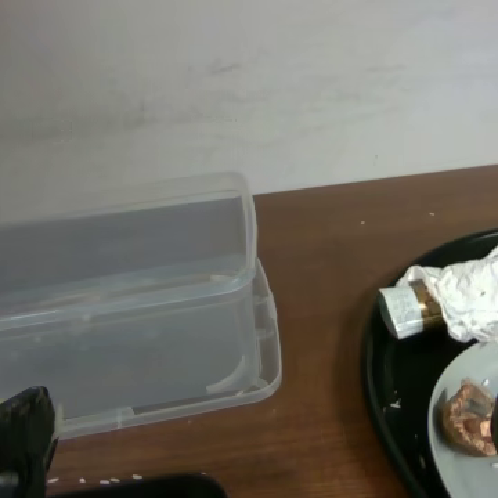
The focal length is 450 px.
to reach the round black serving tray seen at (404, 364) do the jaws go right? Yes or no? Yes.
find the forward offset of the round black serving tray seen at (404, 364) from the fingertips along the tool axis
Tell me briefly. Still 18.4 centimeters.
